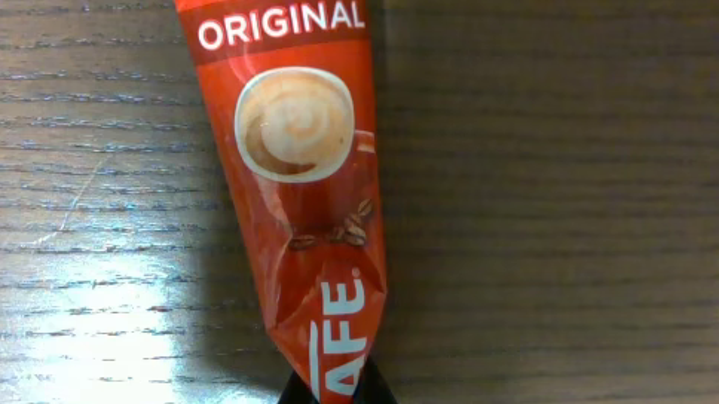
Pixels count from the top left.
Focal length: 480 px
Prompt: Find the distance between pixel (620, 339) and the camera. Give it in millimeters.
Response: 102

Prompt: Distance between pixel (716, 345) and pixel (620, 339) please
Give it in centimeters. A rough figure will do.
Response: 2

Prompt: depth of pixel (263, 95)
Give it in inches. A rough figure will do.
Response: 3

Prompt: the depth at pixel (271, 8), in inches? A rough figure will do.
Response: 3

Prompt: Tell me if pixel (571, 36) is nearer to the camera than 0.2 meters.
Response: Yes.

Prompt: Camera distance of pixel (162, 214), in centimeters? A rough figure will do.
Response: 8

